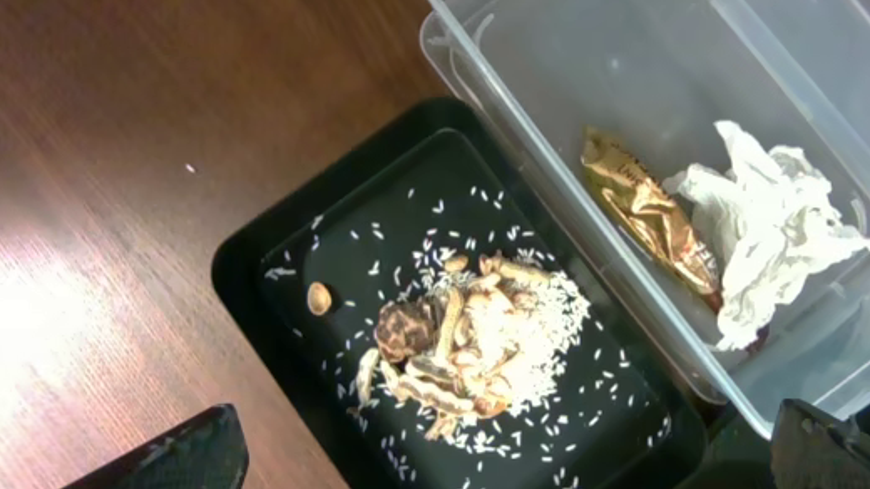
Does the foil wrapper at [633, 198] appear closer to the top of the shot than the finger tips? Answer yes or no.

Yes.

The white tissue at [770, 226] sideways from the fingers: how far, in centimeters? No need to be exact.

Right by 15 centimeters.

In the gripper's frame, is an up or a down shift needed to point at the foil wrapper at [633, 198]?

Down.

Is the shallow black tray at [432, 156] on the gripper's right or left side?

Left.

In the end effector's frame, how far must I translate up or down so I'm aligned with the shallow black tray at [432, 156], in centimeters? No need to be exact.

Down by 4 centimeters.

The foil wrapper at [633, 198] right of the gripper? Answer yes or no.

Yes.

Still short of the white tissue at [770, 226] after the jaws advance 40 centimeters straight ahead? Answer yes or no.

No.

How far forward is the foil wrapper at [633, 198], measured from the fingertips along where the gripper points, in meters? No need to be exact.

0.24 meters.

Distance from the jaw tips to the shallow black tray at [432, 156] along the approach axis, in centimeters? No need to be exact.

28 centimeters.

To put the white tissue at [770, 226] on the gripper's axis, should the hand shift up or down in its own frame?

Down.

